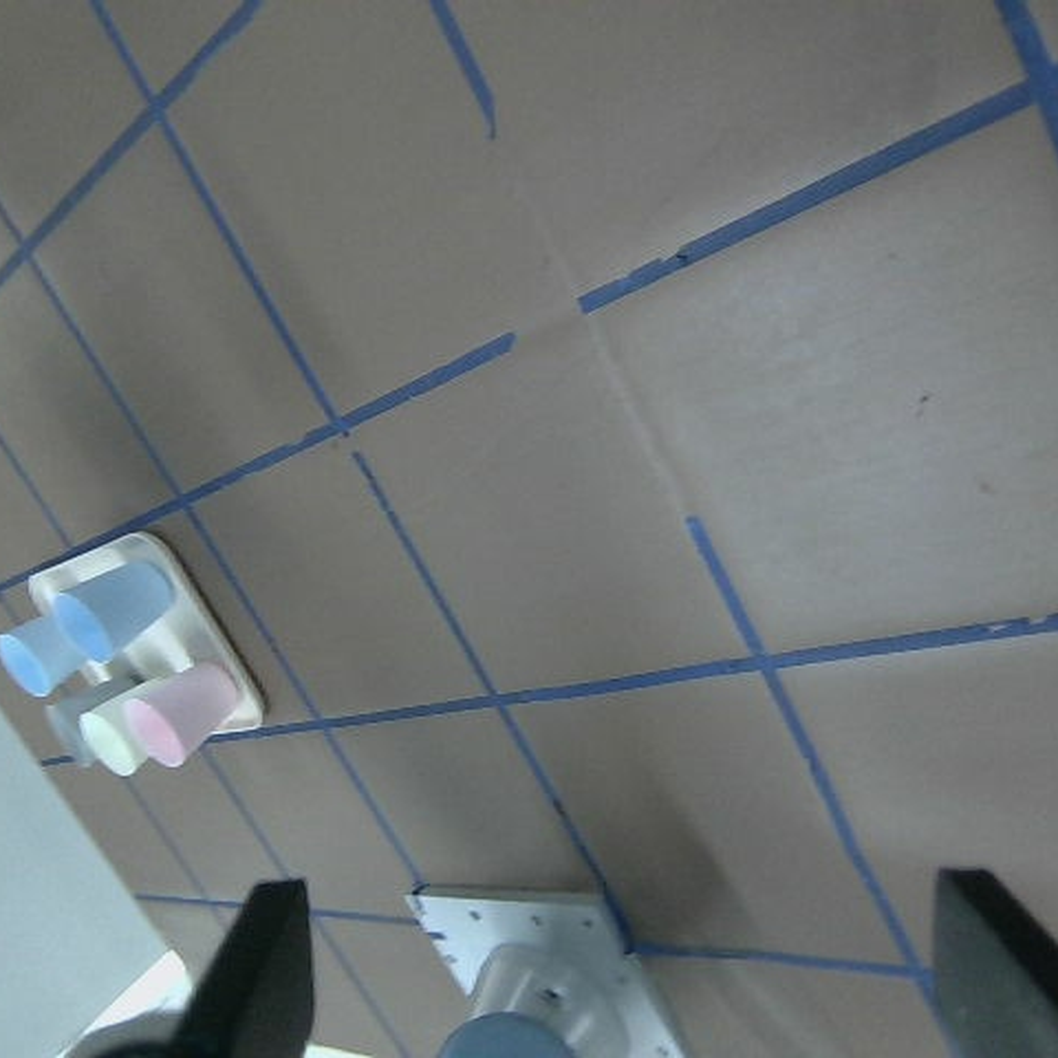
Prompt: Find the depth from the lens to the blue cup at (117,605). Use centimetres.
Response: Roughly 93.0cm from the viewpoint.

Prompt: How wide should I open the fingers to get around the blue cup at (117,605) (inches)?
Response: Probably around 2.6in.

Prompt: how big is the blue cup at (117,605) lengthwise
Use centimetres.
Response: It measures roughly 9.7cm.

